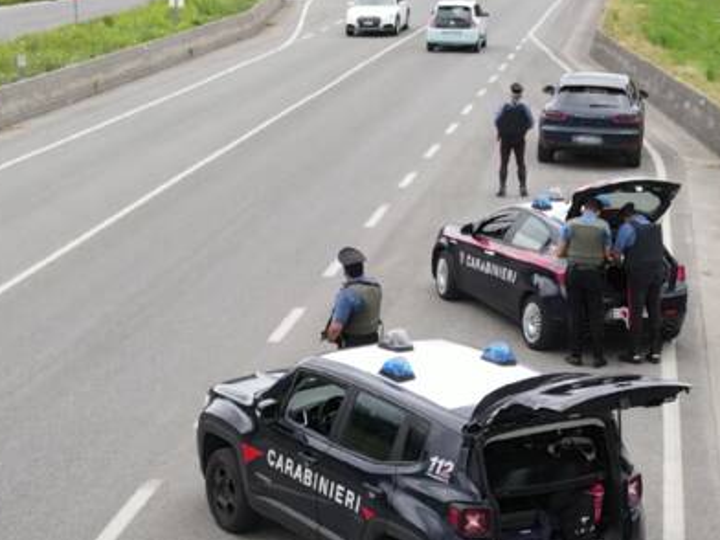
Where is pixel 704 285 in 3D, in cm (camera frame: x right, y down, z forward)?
(414, 19, 1826)

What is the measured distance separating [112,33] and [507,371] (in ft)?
114

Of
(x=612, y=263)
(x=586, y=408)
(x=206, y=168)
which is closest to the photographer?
(x=586, y=408)

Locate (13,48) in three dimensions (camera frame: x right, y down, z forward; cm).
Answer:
(-901, -577, 3861)

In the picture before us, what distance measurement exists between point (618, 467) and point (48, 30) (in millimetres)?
39704

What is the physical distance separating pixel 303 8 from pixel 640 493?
53.7 metres

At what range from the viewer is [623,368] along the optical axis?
14786 millimetres

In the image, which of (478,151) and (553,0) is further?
(553,0)

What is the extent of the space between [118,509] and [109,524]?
0.27m

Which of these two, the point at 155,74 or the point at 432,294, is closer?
the point at 432,294

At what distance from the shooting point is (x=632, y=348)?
14.9 metres

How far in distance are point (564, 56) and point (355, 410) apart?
117 ft

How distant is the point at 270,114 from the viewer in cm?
3202

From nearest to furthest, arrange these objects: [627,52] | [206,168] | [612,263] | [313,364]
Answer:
[313,364] → [612,263] → [206,168] → [627,52]

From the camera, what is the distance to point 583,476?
877cm

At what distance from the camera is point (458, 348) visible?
1004 cm

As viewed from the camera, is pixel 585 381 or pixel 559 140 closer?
pixel 585 381

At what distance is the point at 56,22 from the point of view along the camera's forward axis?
5218 centimetres

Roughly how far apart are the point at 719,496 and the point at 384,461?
357cm

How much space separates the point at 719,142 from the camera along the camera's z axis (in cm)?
2800

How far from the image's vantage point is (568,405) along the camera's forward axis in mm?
8190

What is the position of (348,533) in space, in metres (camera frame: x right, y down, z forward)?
(-0.07, 1.61, 9.16)

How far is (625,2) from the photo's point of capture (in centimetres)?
5742
